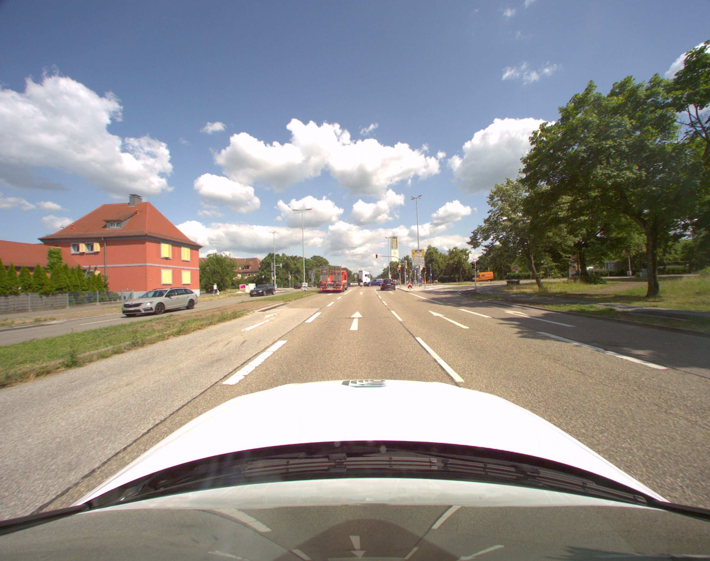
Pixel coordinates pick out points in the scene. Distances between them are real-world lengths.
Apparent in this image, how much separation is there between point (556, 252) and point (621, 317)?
76.0ft

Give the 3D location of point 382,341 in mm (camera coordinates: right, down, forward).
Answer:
(562, 1541, 6579)

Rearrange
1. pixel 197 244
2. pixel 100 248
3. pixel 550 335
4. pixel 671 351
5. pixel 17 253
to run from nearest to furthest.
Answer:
pixel 671 351 < pixel 550 335 < pixel 17 253 < pixel 100 248 < pixel 197 244

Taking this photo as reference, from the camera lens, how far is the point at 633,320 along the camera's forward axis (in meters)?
8.31

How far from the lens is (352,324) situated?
9102 millimetres

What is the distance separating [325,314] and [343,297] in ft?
39.5

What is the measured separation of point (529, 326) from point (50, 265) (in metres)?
36.4

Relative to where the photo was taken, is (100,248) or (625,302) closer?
(625,302)

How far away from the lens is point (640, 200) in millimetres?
12365

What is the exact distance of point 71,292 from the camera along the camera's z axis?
20.6m

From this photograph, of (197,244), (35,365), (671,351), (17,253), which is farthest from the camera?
(197,244)

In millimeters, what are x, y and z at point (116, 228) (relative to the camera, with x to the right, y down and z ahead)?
(-24787, -5067, 27046)

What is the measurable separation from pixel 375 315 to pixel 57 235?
115 feet

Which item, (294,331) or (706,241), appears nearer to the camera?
(294,331)

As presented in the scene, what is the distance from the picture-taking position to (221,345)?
6.44m

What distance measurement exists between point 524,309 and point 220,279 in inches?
1679

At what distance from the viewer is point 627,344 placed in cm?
597

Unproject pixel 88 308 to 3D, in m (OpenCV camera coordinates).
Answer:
(-20.75, 2.19, 20.30)

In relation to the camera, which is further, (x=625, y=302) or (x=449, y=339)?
(x=625, y=302)

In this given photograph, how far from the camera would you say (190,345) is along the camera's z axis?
6.50 m

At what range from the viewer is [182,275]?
30546 millimetres

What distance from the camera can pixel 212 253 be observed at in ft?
145

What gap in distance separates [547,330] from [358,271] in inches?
2315
